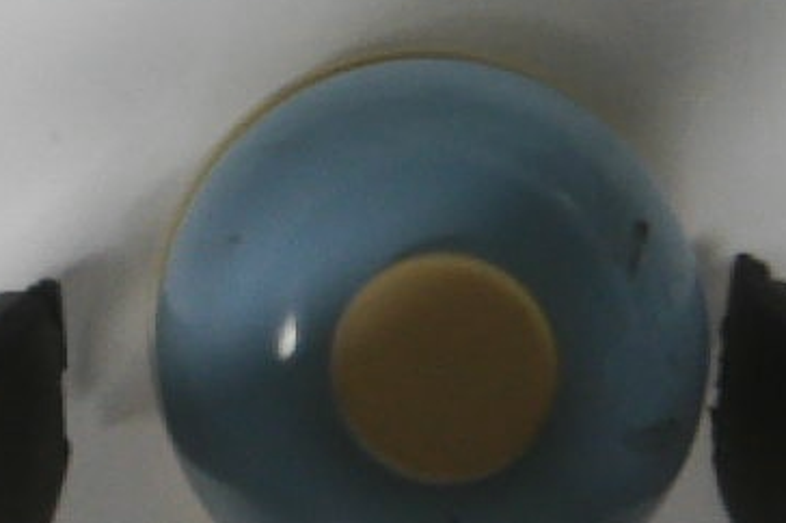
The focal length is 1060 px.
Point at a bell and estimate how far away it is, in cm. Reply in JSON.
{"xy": [430, 336], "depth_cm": 9.3}
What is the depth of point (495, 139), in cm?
10.6
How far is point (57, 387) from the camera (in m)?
0.11
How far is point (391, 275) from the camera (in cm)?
9.6
